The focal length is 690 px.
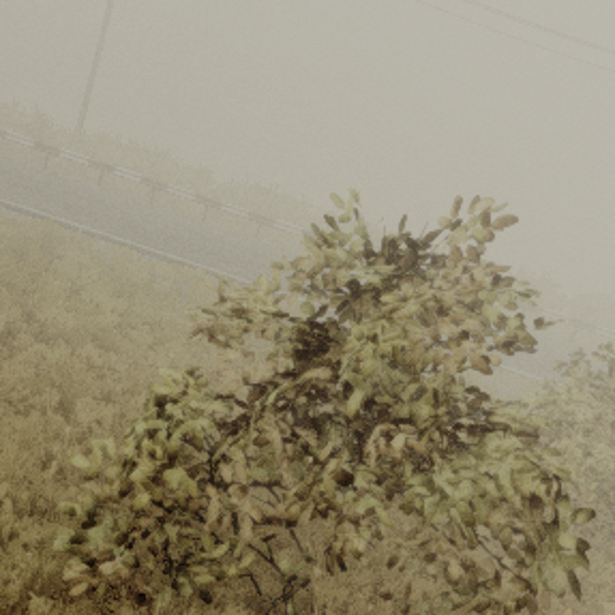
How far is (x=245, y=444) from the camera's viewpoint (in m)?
5.05

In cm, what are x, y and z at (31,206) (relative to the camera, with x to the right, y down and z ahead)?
(-727, -258, 1762)

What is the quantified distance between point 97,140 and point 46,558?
945 inches

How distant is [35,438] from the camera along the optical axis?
7012mm

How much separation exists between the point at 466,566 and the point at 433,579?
64.1 inches

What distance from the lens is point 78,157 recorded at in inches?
961

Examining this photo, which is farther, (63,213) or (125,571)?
(63,213)

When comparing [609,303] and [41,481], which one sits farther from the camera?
[609,303]

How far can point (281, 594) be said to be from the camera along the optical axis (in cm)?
603

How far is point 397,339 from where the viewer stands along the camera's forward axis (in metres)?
4.25

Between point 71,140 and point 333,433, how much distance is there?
24.7 m

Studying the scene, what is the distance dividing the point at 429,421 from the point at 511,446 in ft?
1.83

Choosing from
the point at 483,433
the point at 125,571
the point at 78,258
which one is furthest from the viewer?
the point at 78,258

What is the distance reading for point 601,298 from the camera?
34420mm

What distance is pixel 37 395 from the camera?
782 cm

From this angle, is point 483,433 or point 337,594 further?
point 337,594

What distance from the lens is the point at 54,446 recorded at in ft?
21.4

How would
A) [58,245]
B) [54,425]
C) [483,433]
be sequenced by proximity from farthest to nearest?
1. [58,245]
2. [54,425]
3. [483,433]

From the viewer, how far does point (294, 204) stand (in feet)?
90.3
